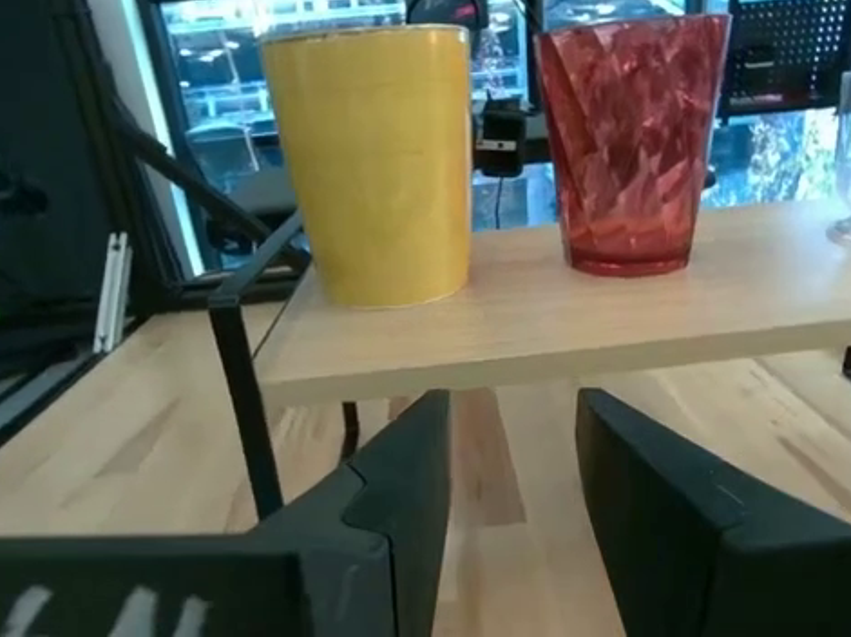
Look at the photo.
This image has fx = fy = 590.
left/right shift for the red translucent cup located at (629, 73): right 0.061 metres
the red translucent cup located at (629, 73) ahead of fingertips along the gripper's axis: 0.182 metres
